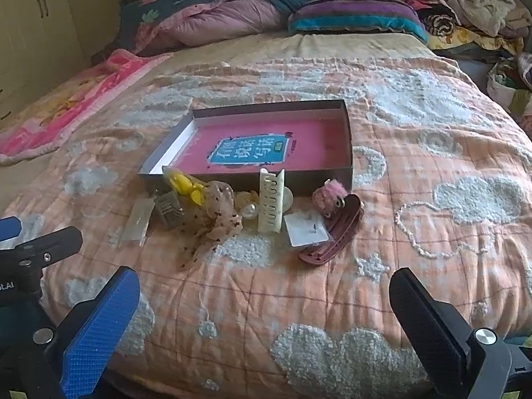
Kindly provide the distance between the shallow grey box at pixel (302, 181) and the white comb at pixel (271, 185). Use mm. A rough figure will do.
48 mm

Give an estimate of the distance between the pink blanket at pixel (43, 127) and the small white card at pixel (305, 226). Use mm. A rough figure will do.
963 mm

I'm wondering whether the small white card at pixel (305, 226) is less wide than 20 mm. Return a boolean.
False

which of the small white card at pixel (305, 226) and the pink blanket at pixel (43, 127) does the camera see from farther away
The pink blanket

How far away does the shallow grey box sit from the point where this was shot? Use mm. A rough figure will do.
378 mm

